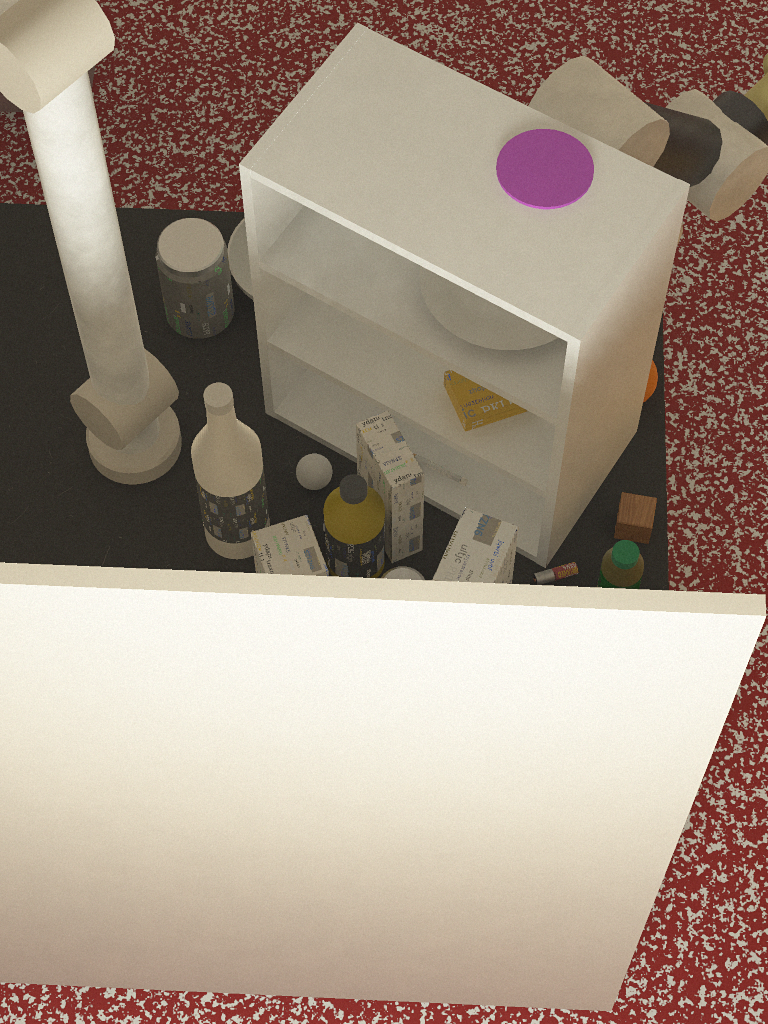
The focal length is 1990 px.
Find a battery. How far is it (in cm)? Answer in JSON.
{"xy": [555, 573], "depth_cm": 227.1}
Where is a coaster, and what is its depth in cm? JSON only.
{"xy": [545, 169], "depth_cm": 195.9}
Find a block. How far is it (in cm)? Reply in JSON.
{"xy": [635, 518], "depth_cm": 227.4}
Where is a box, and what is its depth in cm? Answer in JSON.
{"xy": [393, 482], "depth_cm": 213.7}
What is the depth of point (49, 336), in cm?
244.2
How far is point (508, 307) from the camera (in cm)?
189.5
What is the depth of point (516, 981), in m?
2.73
